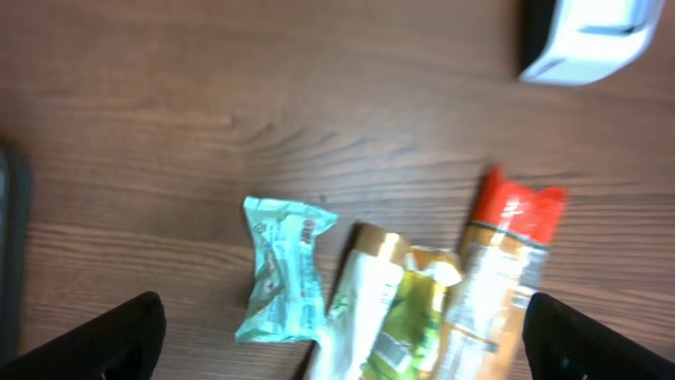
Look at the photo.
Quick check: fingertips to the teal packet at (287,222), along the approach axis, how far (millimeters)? 189 mm
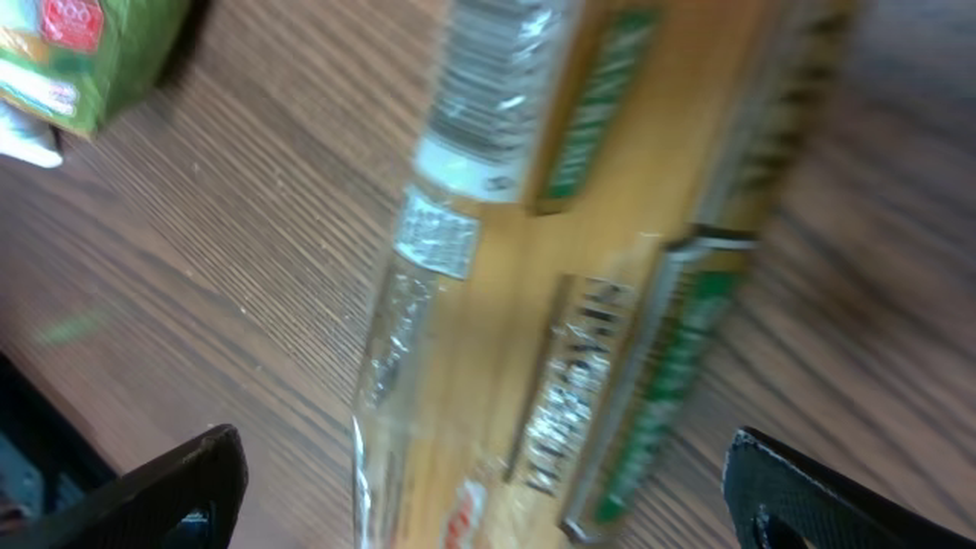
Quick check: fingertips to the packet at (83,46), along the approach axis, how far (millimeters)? 82 mm
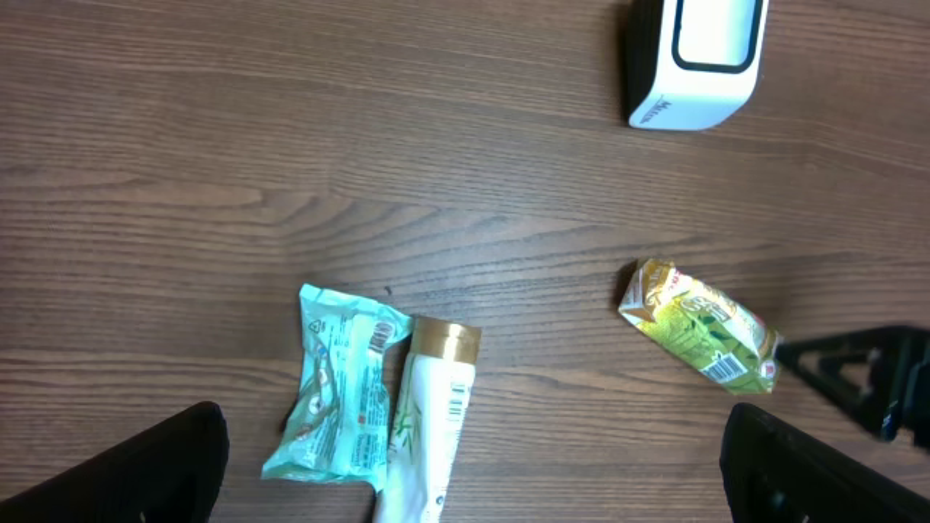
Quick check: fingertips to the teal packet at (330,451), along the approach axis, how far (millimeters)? 148 mm
